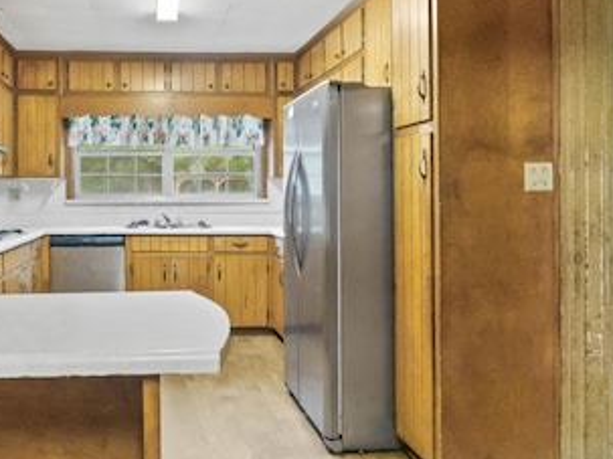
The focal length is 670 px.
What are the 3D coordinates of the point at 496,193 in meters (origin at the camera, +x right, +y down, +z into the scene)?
(0.74, -0.15, 2.88)

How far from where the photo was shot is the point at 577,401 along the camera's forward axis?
9.75 feet

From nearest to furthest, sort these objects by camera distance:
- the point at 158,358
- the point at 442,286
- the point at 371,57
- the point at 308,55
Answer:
1. the point at 158,358
2. the point at 442,286
3. the point at 371,57
4. the point at 308,55

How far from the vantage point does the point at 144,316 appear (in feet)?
4.37

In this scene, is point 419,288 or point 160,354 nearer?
point 160,354

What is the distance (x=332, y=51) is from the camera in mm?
4892

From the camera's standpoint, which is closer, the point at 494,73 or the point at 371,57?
the point at 494,73

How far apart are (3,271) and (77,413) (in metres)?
2.90

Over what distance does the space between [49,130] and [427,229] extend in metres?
3.77

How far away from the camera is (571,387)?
296 centimetres

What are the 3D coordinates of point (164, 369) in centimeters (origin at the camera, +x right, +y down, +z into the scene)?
(-23, 22, 107)

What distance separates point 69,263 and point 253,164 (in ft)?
6.47

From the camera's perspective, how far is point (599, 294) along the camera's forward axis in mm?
2944

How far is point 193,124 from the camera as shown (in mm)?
5993

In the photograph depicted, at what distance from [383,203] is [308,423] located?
4.01ft

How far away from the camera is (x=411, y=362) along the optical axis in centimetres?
312

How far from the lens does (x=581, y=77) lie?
2.86 meters

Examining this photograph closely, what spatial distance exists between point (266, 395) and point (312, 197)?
130cm

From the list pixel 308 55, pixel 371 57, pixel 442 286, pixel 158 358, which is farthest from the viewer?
pixel 308 55

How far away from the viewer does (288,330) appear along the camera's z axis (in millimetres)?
4063

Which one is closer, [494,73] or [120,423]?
[120,423]

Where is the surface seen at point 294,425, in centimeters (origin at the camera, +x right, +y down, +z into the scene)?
(-8, 100, 357)

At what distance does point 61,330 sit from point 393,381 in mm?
2341
